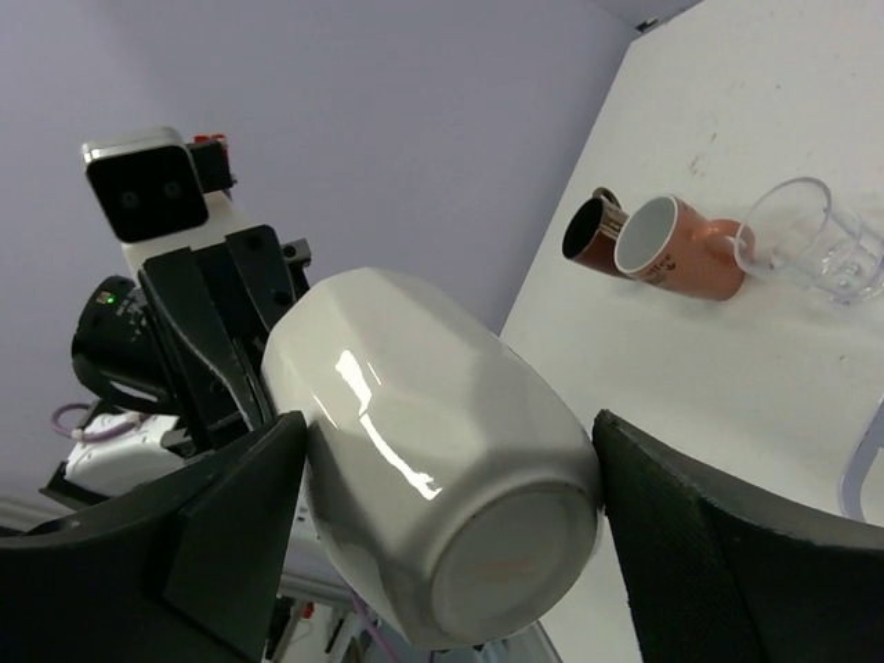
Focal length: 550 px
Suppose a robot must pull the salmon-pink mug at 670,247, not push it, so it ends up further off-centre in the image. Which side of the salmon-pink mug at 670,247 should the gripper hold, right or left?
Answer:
right
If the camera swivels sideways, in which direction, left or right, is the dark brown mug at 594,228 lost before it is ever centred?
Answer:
left
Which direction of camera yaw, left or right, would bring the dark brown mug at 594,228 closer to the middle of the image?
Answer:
right
